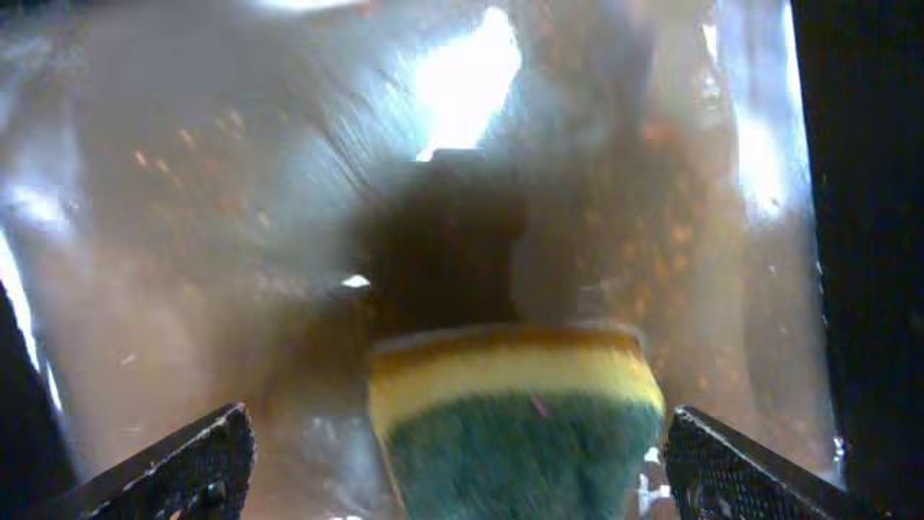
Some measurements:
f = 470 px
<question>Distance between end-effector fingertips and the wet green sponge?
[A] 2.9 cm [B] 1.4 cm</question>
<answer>[B] 1.4 cm</answer>
